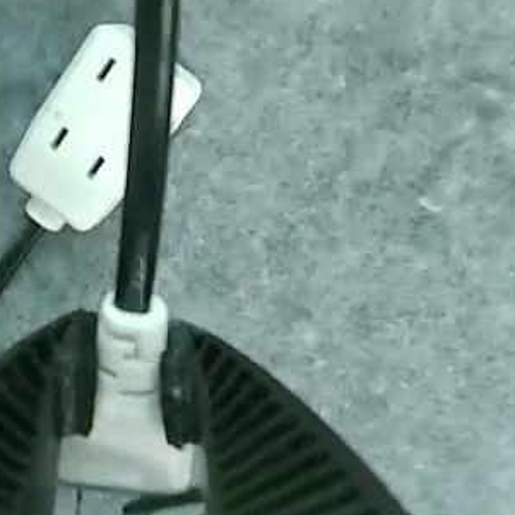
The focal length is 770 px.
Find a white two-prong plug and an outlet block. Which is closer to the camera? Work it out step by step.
White two-prong plug: pixel (117, 413), depth ≈ 12.6 cm
Outlet block: pixel (86, 129), depth ≈ 19.4 cm
Depths: 12.6 < 19.4
Answer: white two-prong plug
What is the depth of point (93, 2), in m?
0.210
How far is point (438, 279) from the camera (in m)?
0.206
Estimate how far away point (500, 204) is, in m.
0.202
